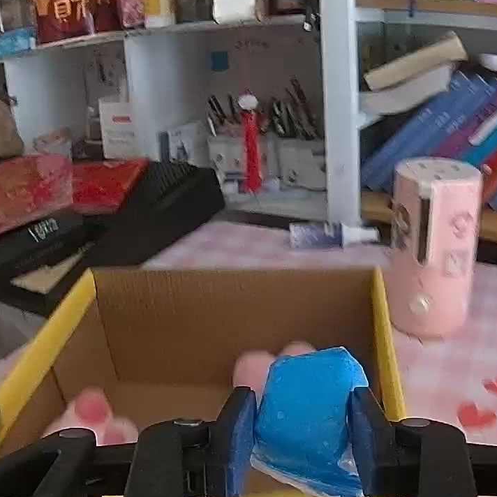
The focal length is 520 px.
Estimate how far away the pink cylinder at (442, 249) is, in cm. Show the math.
True span ~ 8.2 cm
Opposite edges: (391, 244), (476, 253)
Span in the image = sqrt((476 - 391)**2 + (253 - 244)**2) = 85 px
Distance from the camera = focal length * true span / span in the image = 520 * 8.2 / 85 = 50.2 cm
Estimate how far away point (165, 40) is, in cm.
87.8
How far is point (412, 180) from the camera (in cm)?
44.8
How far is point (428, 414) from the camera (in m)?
0.411
